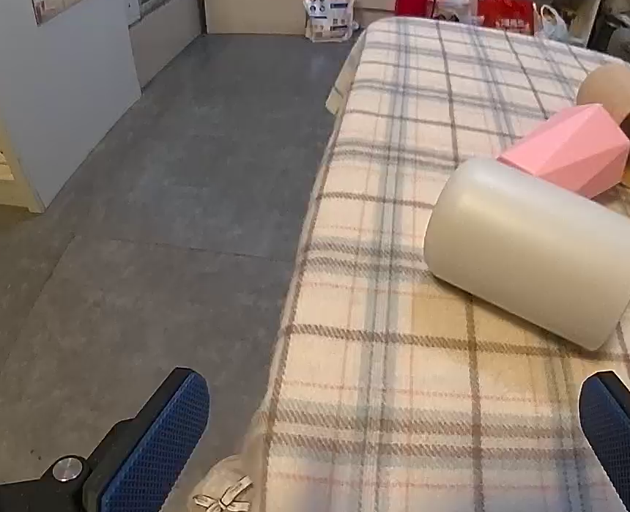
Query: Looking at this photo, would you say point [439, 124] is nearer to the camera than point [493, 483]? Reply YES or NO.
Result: NO.
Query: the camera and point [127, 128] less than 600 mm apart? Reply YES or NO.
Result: NO.
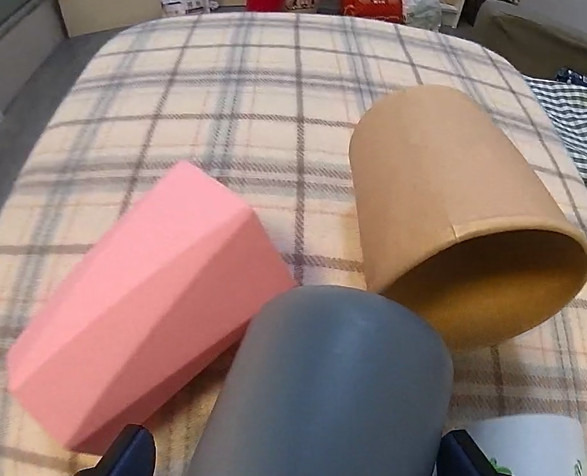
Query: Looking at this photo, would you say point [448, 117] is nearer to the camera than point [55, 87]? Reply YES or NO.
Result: YES.
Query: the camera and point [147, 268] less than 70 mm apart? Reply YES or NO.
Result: NO.
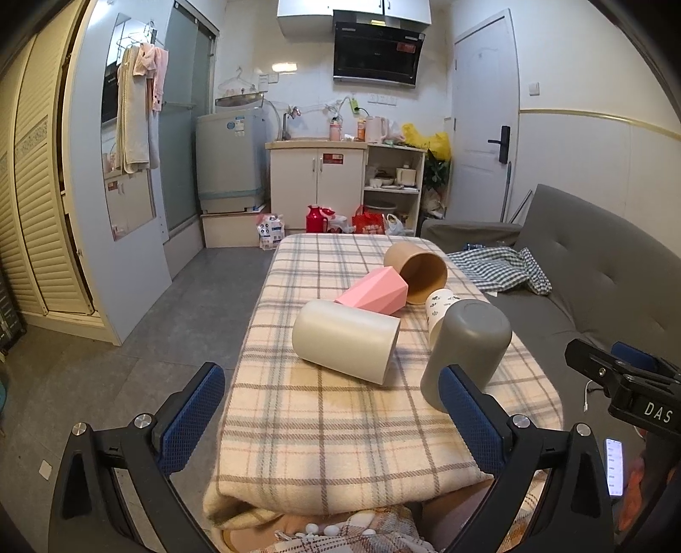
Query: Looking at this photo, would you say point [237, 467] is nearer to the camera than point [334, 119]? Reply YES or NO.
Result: YES.
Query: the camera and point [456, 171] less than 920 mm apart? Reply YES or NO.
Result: NO.
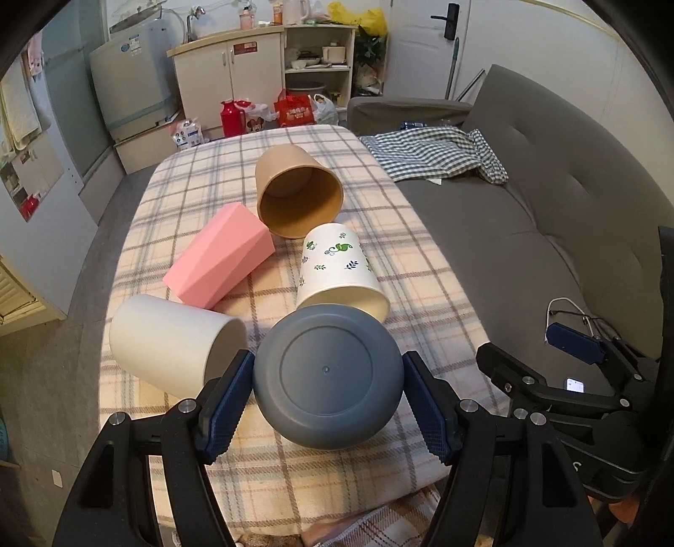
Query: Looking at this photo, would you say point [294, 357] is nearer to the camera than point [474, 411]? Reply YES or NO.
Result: NO.
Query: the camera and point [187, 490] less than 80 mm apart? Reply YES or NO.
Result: YES.
